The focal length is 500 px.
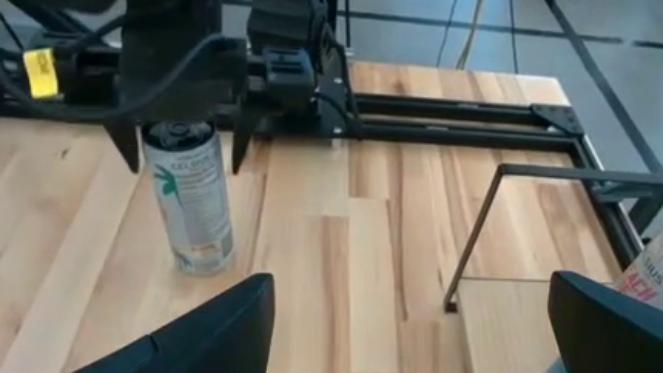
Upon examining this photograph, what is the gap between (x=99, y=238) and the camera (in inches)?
19.84

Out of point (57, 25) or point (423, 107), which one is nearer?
point (57, 25)

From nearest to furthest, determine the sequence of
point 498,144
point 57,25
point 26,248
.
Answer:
point 26,248
point 57,25
point 498,144

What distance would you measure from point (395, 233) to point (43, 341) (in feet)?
1.089

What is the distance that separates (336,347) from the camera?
0.433 meters

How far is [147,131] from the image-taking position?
38.7cm

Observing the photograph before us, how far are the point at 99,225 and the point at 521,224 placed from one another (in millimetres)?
447

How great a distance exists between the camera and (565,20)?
285.8cm

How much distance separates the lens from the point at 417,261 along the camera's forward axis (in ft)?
1.653

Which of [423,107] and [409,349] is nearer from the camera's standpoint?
[409,349]

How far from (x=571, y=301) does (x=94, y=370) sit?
0.082 meters

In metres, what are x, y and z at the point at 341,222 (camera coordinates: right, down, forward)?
(0.012, 0.039, 0.536)

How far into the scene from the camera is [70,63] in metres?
0.322

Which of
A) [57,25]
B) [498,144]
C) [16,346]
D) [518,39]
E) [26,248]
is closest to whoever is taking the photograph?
[16,346]

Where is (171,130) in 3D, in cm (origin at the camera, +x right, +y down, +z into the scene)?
(-11.9, -4.2, 38.7)

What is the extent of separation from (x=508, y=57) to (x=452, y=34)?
334 mm

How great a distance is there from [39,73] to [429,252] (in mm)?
366

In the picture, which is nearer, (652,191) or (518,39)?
(652,191)

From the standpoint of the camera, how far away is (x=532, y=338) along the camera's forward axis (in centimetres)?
39.8

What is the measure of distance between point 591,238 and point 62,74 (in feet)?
1.713

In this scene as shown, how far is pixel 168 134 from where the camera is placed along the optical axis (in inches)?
15.12

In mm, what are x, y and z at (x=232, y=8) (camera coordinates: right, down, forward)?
(-493, -895, 2594)

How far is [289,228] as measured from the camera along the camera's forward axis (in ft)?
1.721
